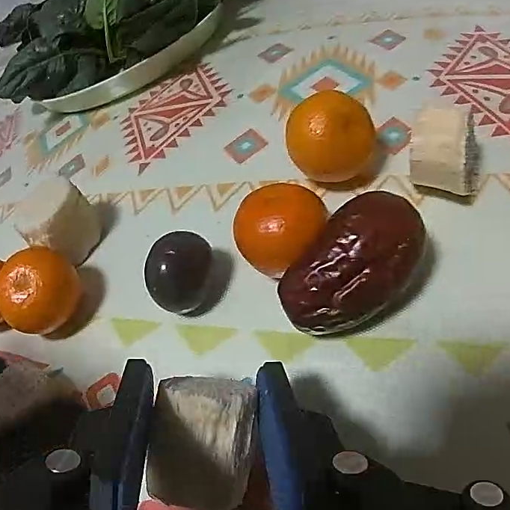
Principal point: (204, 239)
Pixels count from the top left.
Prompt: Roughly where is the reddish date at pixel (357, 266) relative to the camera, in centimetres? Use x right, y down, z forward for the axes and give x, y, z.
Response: 4.4, 0.3, 12.3

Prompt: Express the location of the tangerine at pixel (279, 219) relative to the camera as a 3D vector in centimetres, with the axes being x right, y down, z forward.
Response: 2.5, -1.1, 14.4

